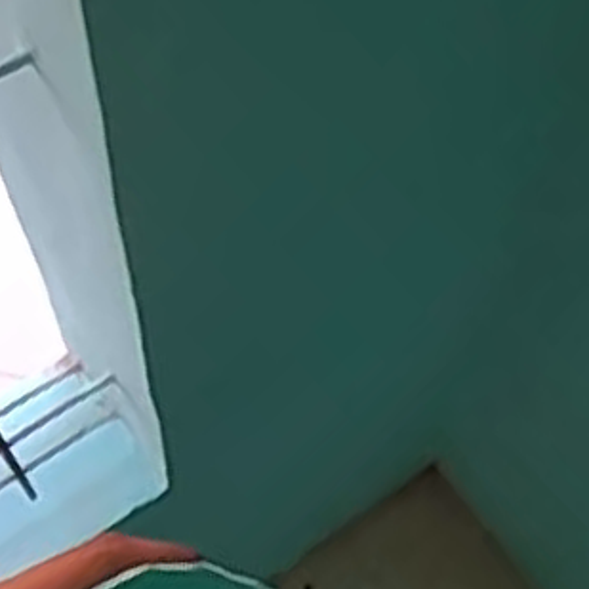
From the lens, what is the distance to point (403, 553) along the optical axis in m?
1.494

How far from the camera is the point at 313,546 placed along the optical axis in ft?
5.021

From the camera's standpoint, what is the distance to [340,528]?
1533mm

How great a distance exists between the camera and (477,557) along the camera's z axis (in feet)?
4.816

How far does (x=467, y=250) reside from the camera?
958 mm

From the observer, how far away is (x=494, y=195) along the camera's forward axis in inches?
35.50

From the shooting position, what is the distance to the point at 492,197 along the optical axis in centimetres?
90.2
